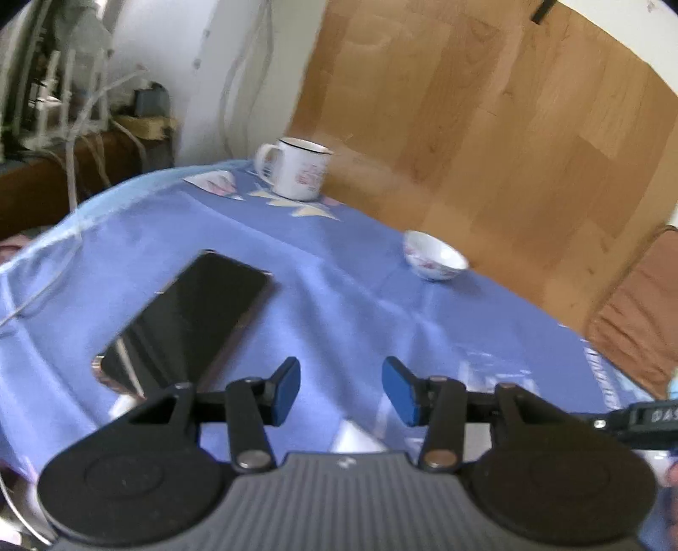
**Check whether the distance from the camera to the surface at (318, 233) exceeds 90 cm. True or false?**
False.

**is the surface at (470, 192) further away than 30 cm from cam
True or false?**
True.

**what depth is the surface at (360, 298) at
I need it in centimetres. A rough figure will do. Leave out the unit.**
31

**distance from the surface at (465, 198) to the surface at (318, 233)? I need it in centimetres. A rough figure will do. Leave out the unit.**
29

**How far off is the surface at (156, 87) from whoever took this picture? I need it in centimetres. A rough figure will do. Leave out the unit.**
41

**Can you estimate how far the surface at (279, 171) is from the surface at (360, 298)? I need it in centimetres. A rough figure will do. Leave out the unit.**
26

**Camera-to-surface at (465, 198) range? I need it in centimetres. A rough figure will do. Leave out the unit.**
51

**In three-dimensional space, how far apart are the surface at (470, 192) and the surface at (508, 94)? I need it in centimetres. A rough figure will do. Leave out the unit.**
19

